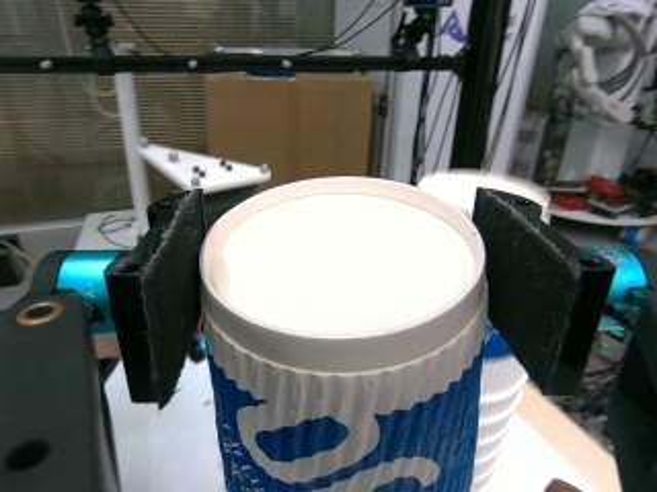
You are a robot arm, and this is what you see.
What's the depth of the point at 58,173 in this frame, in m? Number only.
2.30
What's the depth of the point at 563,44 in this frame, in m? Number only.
2.50
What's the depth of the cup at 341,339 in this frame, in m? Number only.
0.07
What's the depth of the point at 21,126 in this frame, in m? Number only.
2.13
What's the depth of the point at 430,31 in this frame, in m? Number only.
1.24
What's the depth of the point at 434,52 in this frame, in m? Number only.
1.30
